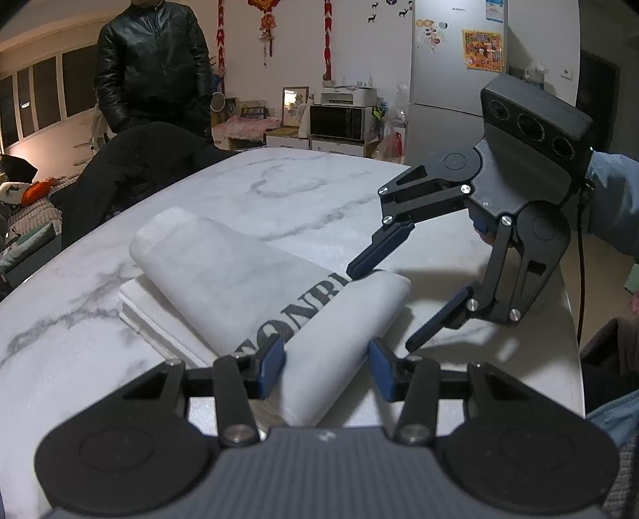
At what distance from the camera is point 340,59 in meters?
2.023

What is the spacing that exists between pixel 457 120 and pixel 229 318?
1784mm

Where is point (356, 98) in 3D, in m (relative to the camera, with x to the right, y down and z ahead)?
(0.222, -1.313, 1.927)

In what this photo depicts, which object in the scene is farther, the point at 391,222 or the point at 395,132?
the point at 395,132

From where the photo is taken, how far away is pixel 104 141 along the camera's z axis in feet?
8.801

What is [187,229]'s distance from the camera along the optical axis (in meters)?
0.221

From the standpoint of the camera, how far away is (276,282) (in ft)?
0.681

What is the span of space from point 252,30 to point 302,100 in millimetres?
1013

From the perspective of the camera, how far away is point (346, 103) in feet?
6.530

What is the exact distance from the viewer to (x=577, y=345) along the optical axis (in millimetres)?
179

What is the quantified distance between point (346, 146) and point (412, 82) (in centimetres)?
77.3

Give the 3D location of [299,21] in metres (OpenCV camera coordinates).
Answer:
(-0.237, -2.266, 1.939)

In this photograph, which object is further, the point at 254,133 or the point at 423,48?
the point at 254,133

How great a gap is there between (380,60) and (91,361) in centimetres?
254.1

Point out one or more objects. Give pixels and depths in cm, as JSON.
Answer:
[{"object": "dark chair", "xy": [132, 175], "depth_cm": 66.4}, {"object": "black jacket", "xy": [153, 67], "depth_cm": 79.7}, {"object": "marble table", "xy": [279, 199], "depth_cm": 38.6}, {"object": "pale grey shopping bag", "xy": [224, 279], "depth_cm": 19.6}]

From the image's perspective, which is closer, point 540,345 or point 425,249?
point 540,345

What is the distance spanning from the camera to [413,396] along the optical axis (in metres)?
0.078

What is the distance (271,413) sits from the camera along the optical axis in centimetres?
13.5
